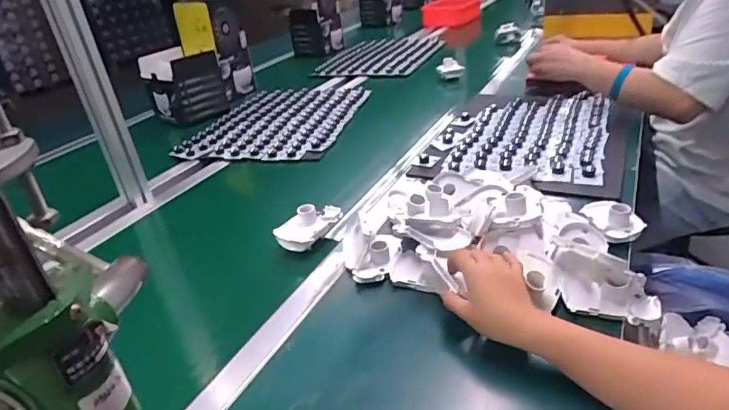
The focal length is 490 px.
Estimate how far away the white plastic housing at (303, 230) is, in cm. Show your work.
Edge pixels: (284, 248), (332, 205)
Actual size ≈ 10.1 cm
Size in pixels = sqrt((332 - 284)^2 + (248 - 205)^2) = 64 px
Depth = focal length * actual size / size in pixels = 490 * 10.1 / 64 = 77.3 cm
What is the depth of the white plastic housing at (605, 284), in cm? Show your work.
Edge pixels: (553, 260), (645, 282)
Actual size ≈ 11.1 cm
Size in pixels = sqrt((645 - 553)^2 + (282 - 260)^2) = 95 px
Depth = focal length * actual size / size in pixels = 490 * 11.1 / 95 = 57.3 cm
